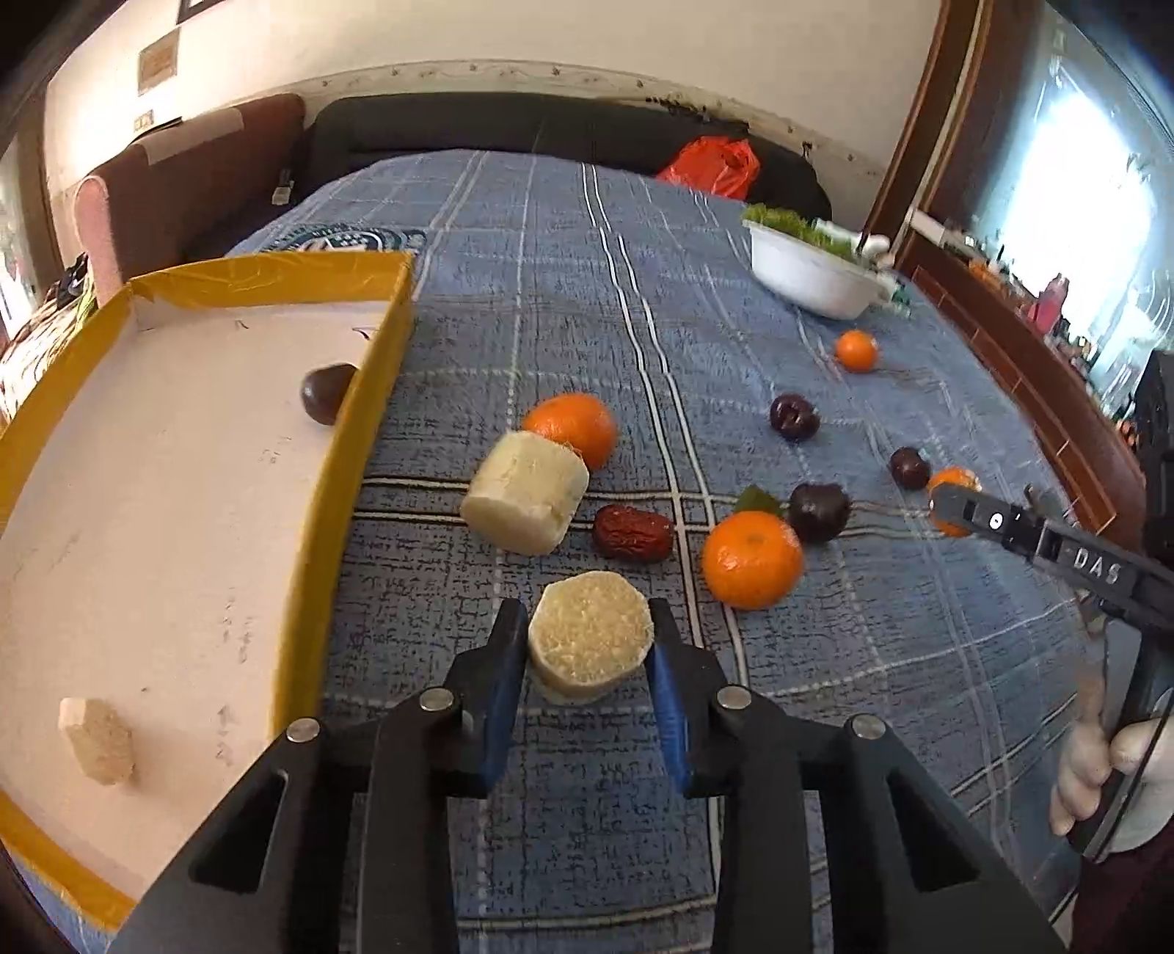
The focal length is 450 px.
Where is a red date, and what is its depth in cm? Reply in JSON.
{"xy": [633, 534], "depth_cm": 15.7}
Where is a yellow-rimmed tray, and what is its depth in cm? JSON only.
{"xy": [371, 412], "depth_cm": 16.1}
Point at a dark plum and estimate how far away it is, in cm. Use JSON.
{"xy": [327, 393], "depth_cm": 16.4}
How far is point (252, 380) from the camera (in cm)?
18.1
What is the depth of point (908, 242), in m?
1.02
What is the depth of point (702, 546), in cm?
17.4
